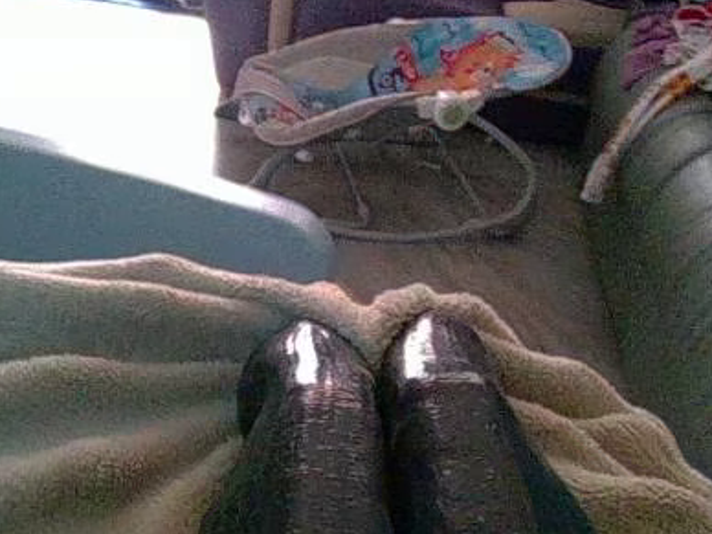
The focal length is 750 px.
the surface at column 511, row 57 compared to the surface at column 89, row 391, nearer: the surface at column 89, row 391
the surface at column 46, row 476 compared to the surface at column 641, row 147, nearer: the surface at column 46, row 476
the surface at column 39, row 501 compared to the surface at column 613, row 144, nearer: the surface at column 39, row 501
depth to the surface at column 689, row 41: 1231 millimeters
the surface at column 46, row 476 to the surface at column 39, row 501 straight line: 3 millimeters
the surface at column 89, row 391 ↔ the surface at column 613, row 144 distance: 1241 millimeters
